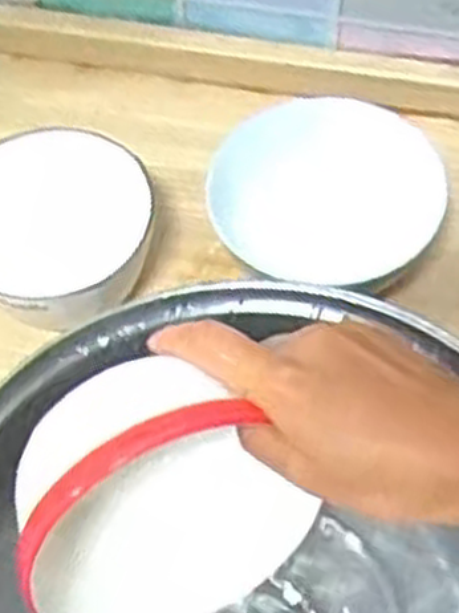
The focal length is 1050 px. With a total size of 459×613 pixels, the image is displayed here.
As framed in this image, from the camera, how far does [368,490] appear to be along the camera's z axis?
374 millimetres

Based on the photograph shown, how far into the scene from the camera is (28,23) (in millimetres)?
673

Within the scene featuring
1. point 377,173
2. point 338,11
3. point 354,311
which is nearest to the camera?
point 354,311

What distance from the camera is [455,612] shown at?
45.6cm

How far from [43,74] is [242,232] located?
0.223 metres

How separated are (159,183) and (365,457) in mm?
316

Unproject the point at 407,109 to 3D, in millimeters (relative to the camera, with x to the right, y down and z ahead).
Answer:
(110, -122, 657)

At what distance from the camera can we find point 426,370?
0.383 meters

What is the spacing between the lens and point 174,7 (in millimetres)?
657

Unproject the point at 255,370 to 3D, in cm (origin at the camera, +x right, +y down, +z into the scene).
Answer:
(0.9, 2.3, 38.1)

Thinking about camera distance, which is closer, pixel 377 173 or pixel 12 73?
pixel 377 173

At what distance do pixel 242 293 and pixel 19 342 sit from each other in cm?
17.7

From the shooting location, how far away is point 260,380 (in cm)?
37.9

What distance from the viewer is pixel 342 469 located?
37.4 centimetres

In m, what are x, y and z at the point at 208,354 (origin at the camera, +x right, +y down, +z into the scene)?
(-0.008, 0.018, 0.394)

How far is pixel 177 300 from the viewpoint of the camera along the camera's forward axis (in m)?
0.467

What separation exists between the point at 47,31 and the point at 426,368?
40.0cm

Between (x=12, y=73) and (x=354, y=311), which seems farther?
(x=12, y=73)

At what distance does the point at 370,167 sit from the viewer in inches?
22.39

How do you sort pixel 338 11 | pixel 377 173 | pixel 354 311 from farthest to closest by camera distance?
pixel 338 11 > pixel 377 173 > pixel 354 311

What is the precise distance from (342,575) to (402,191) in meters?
0.208

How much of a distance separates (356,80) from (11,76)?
0.735 feet
